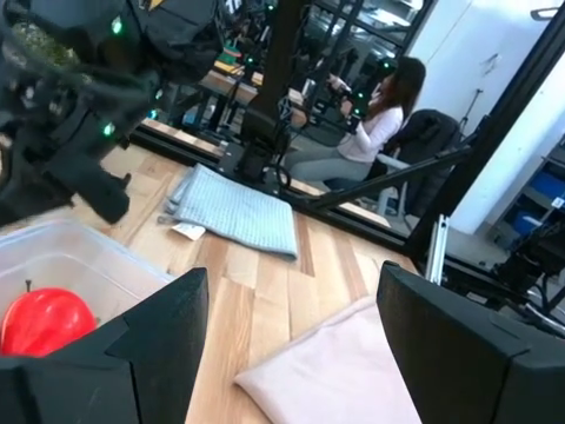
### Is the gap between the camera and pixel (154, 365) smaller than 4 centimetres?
No.

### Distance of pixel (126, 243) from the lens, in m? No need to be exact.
0.42 metres.

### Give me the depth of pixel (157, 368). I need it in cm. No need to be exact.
7 centimetres.

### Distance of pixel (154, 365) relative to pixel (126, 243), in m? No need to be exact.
0.39 metres.

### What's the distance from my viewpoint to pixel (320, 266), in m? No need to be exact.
0.59 metres.

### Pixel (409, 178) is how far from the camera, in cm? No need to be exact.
72 centimetres.

